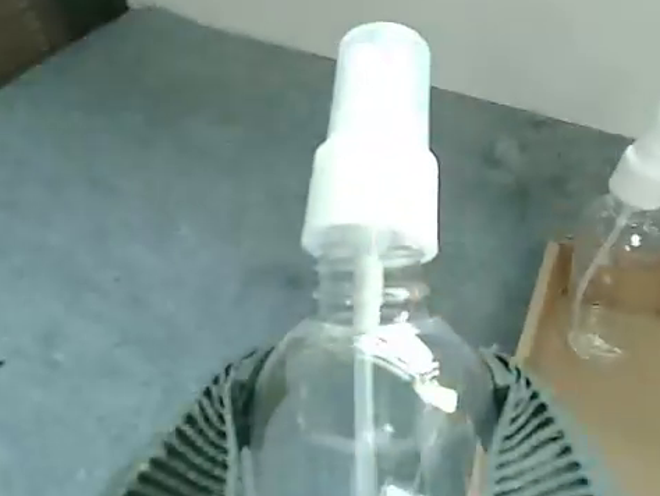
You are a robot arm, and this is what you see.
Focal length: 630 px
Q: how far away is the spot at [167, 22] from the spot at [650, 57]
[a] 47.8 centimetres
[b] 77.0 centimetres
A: [a]
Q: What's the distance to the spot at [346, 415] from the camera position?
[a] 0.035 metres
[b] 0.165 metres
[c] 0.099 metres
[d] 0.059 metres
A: [c]
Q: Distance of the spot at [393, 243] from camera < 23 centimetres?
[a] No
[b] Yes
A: [b]
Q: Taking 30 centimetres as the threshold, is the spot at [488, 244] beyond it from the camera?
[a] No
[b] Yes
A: [b]
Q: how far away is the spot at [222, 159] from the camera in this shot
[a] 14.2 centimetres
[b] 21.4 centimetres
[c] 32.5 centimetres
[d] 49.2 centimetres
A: [d]
